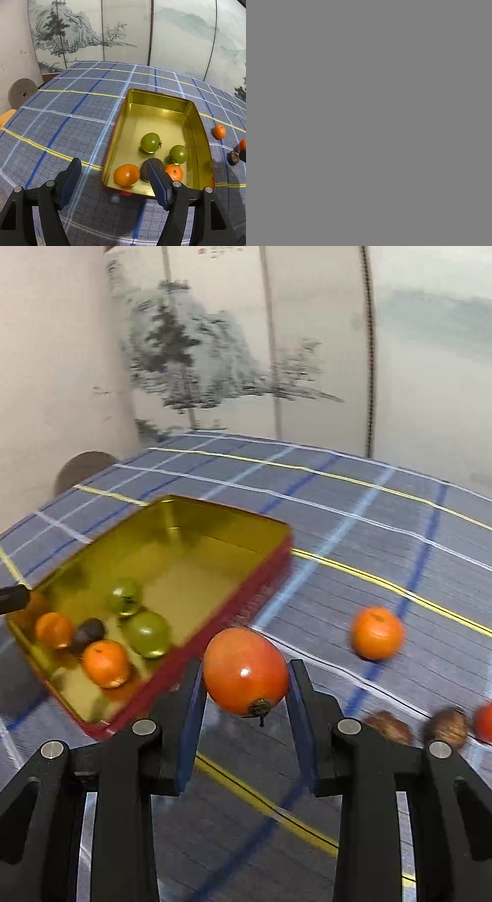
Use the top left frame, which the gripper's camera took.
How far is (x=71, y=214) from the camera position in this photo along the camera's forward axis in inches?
5.10

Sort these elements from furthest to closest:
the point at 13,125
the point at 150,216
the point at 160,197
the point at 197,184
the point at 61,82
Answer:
the point at 61,82 > the point at 13,125 > the point at 197,184 > the point at 150,216 > the point at 160,197

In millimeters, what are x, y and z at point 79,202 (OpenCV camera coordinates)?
(-67, 126, 146)

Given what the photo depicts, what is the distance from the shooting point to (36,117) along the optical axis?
274 millimetres

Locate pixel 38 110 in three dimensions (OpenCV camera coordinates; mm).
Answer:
(-260, -43, 297)

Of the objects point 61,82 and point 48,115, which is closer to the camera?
point 48,115

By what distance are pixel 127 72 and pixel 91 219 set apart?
51.8 cm

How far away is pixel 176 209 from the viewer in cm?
4.9

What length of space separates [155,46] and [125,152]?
856mm

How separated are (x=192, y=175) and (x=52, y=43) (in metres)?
1.618

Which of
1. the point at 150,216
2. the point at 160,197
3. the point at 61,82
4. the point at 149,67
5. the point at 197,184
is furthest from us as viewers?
the point at 149,67

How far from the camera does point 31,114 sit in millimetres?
284

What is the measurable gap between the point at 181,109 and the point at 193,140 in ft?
0.312

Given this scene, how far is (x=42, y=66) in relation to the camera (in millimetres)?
1227

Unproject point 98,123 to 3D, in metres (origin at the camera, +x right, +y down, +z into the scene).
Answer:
(-0.056, 0.001, 0.269)

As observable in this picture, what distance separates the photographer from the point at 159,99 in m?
0.294

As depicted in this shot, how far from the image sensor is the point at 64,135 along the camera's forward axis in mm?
238

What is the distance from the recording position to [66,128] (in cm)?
25.3

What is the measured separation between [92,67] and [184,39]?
0.710 metres

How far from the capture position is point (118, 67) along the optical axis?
538 millimetres

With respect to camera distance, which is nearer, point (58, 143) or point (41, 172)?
point (41, 172)

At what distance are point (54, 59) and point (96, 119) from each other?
140.6 cm
